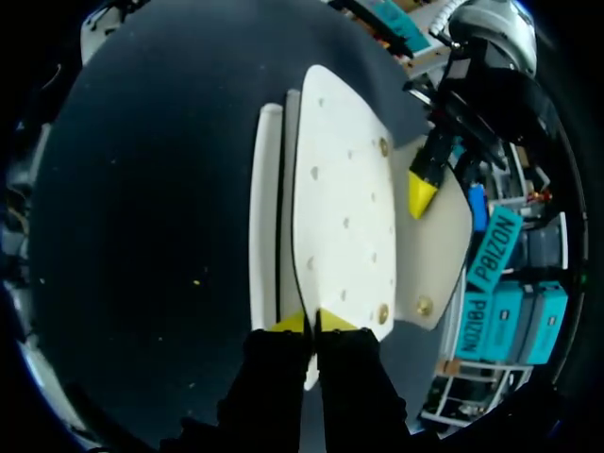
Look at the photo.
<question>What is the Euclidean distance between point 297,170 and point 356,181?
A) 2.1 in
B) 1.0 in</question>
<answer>A) 2.1 in</answer>
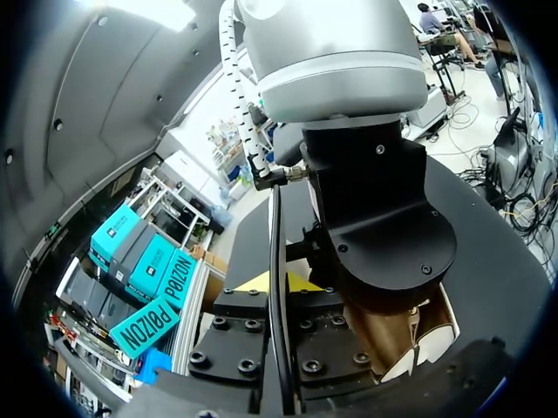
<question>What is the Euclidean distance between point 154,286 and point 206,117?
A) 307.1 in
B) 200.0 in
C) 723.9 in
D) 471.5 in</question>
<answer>B) 200.0 in</answer>
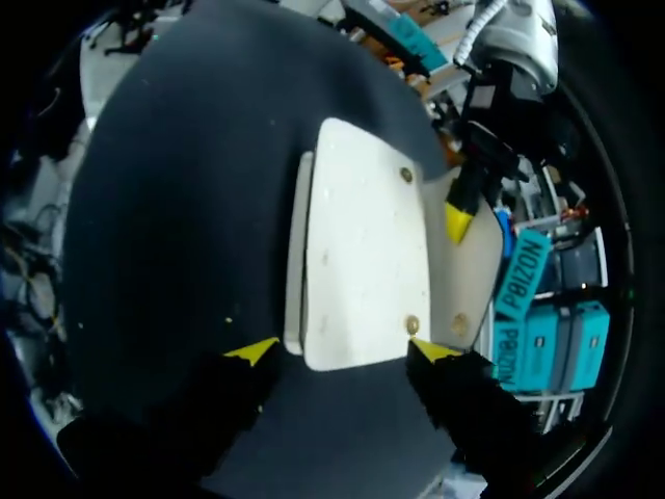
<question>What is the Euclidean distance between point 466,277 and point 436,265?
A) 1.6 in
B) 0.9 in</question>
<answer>A) 1.6 in</answer>
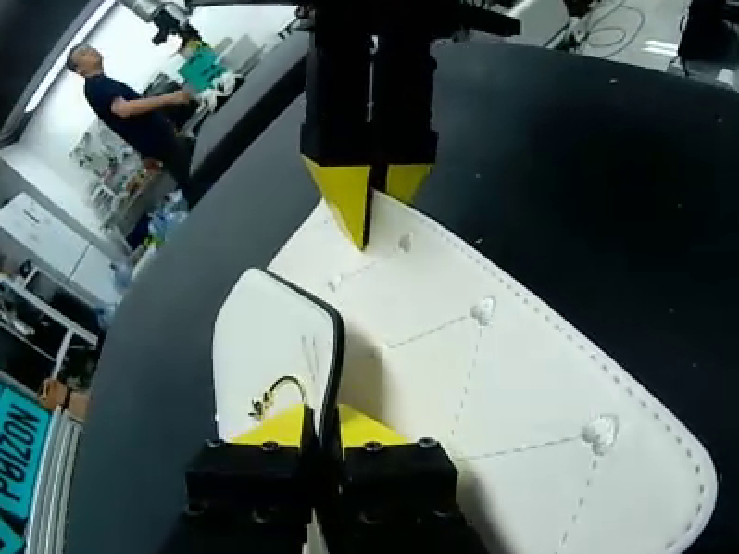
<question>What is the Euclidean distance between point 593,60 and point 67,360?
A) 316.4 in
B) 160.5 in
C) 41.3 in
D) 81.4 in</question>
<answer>B) 160.5 in</answer>
